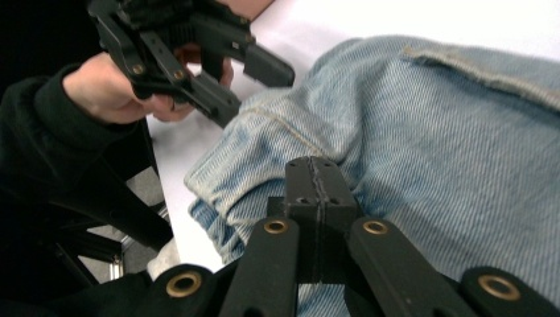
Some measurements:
point (542,53) camera distance (centimeters): 15.6
distance camera to point (320,32) (centimeters): 28.1
which farther point (398,214) vs point (357,33): point (357,33)
